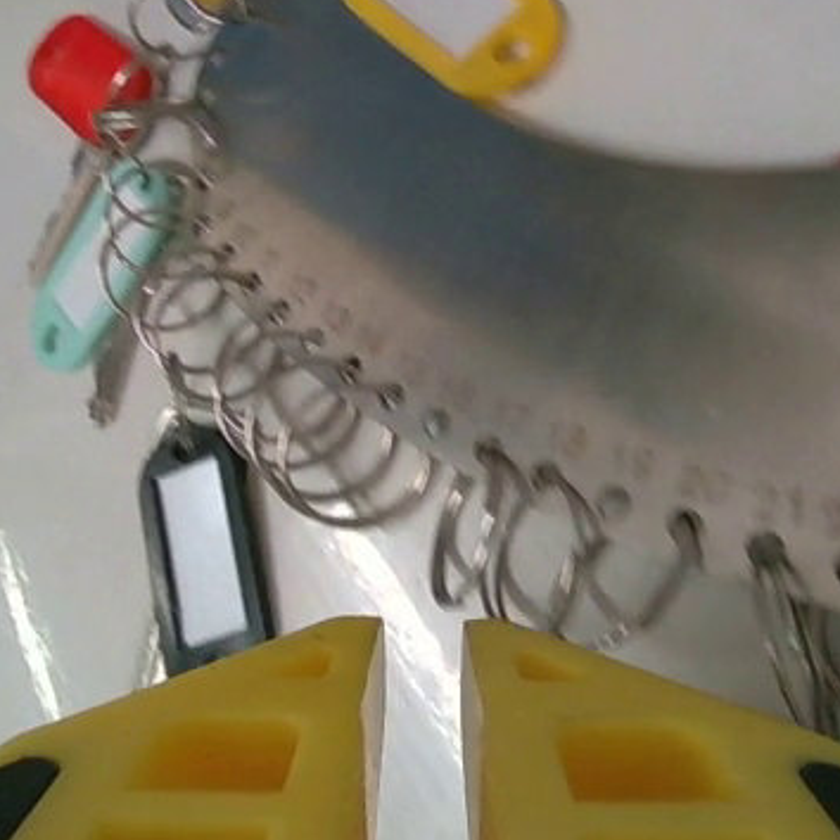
If the items were listed from top to bottom as they appear in the image, would the red-headed key at pixel (84, 67) come before the black-tagged key at pixel (202, 554)? yes
To crop this photo so the yellow-tagged key at pixel (452, 8) is cut out but the black-tagged key at pixel (202, 554) stays in, which side should be trimmed: left or right? right
Which of the mint-tagged key at pixel (103, 285) or the yellow-tagged key at pixel (452, 8) leaves more empty space between itself and the top of the image? the mint-tagged key
If you removed whichever of the mint-tagged key at pixel (103, 285) or the yellow-tagged key at pixel (452, 8) is further left in the image, which would remain? the yellow-tagged key
